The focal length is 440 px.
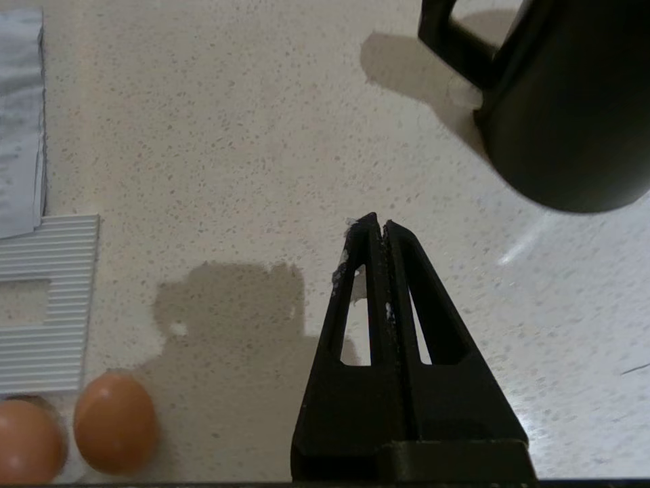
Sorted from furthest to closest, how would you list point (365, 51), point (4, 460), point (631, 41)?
point (365, 51) > point (4, 460) > point (631, 41)

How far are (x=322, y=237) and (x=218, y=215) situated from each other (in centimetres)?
8.0

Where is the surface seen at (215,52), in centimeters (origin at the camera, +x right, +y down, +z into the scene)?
(-9.2, -16.1, 37.2)

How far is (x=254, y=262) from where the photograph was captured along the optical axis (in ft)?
1.03

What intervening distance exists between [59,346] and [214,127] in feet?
0.64

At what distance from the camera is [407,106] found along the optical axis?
340 millimetres

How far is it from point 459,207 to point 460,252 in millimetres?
34

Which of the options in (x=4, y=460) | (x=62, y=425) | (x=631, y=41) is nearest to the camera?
(x=631, y=41)

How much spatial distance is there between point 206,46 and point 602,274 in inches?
14.01

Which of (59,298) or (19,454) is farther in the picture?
(59,298)

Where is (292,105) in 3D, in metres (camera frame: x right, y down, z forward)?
(-0.026, -0.110, 0.350)

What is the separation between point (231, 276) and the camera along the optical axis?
313mm

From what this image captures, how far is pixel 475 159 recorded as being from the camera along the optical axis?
323mm

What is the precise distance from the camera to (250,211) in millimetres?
327

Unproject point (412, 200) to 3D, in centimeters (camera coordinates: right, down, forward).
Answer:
(6.4, -3.2, 31.9)

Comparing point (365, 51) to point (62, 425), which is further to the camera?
point (365, 51)

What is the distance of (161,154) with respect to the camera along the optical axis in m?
0.35

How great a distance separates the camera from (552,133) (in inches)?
9.86

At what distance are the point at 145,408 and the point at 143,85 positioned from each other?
256 millimetres

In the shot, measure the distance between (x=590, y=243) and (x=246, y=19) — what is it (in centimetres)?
32.8

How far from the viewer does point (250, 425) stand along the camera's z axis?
0.926 feet

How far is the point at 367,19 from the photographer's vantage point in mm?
367

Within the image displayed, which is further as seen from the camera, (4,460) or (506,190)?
(506,190)
